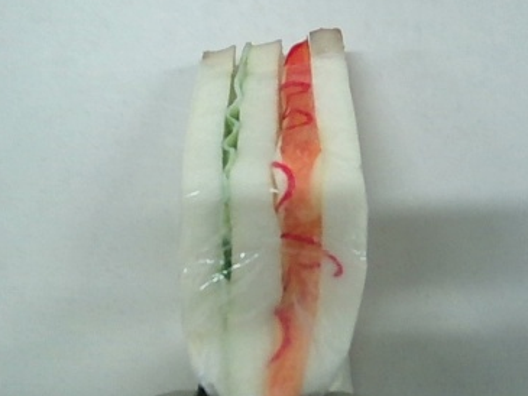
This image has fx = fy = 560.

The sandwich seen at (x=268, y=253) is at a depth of 5 inches.
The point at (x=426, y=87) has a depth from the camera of 8 inches.
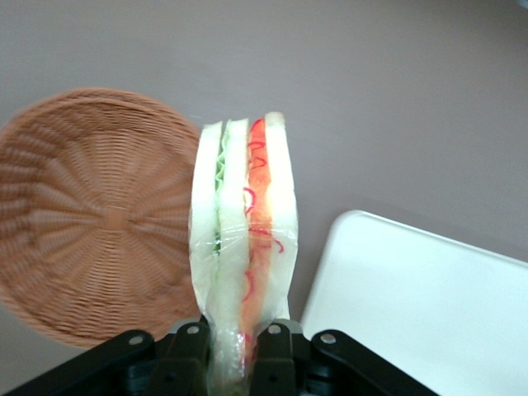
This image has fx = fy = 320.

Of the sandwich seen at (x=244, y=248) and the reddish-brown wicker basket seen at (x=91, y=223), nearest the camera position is the sandwich.
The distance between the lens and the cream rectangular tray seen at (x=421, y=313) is 17 inches.
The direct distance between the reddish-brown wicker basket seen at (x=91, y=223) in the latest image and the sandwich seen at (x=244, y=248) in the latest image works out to 13 inches.
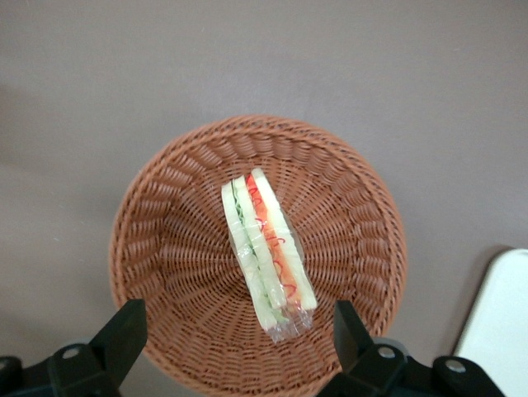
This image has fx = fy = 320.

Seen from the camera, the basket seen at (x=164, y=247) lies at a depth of 14 inches.
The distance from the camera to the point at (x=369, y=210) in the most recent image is 13 inches.
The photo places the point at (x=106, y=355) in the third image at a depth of 4 inches.
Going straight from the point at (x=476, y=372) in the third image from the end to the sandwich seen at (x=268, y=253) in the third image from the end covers 5 inches.
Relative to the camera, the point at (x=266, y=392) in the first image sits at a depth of 5 inches.
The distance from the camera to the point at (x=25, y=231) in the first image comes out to 9 inches.
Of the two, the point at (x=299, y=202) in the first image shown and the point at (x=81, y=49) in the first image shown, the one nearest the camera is the point at (x=299, y=202) in the first image shown.
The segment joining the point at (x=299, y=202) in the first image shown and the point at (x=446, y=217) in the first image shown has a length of 4 inches.
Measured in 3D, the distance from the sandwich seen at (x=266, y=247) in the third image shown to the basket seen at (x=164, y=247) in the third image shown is 6 inches.
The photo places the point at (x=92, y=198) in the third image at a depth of 14 inches.
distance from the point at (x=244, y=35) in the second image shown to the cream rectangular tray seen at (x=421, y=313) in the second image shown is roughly 17 inches
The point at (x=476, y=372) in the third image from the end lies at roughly 9 inches from the camera.
